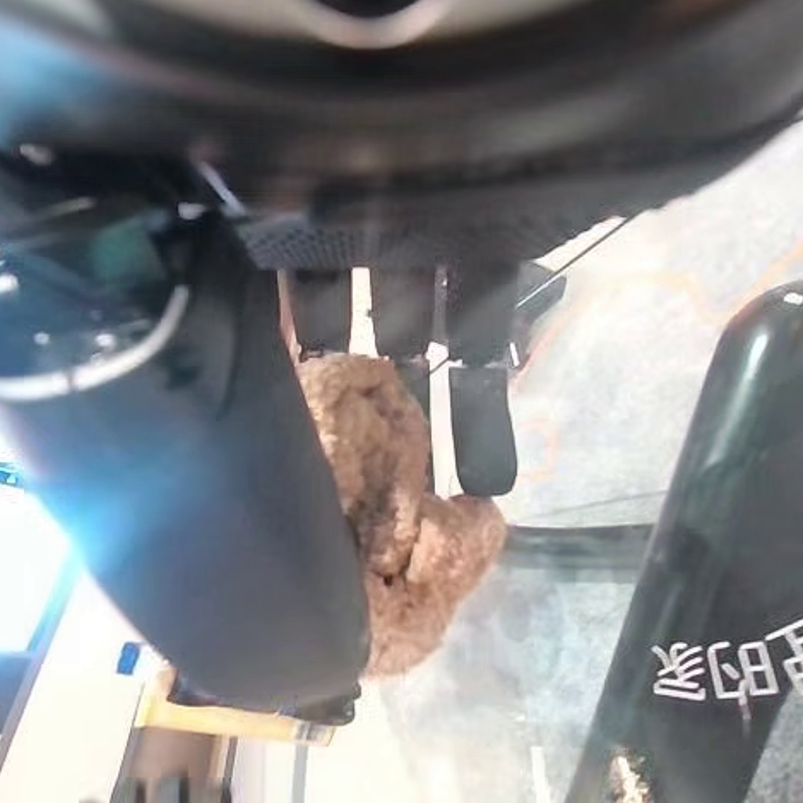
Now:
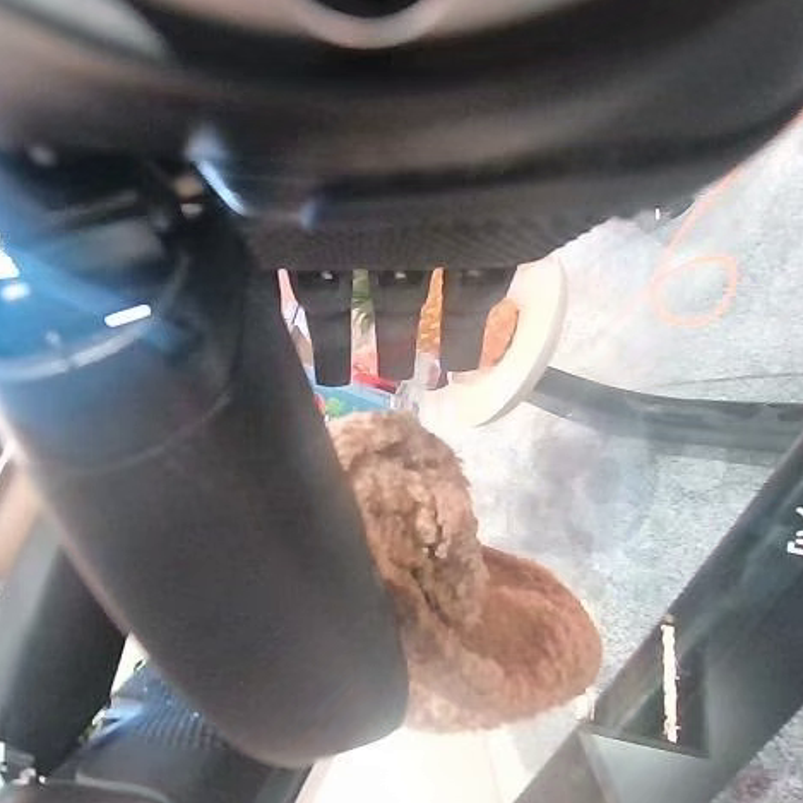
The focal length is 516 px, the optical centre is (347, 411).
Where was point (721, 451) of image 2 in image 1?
[608, 573]
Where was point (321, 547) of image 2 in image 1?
on the gripper
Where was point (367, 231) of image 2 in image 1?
on the gripper
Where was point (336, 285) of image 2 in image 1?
on the gripper
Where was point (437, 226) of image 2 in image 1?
on the gripper
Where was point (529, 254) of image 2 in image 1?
on the gripper
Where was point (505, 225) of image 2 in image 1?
on the gripper
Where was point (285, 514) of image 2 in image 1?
on the gripper
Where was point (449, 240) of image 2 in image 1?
on the gripper
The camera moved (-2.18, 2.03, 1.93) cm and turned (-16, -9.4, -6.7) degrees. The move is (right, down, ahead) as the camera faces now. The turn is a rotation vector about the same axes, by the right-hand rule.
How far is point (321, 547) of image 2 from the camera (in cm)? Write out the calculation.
Same point in image 1: it moves with the camera, so can't triangulate
Depth ≈ 6.8 cm
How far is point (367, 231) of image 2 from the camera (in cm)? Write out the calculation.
Same point in image 1: it moves with the camera, so can't triangulate
Depth ≈ 6.2 cm
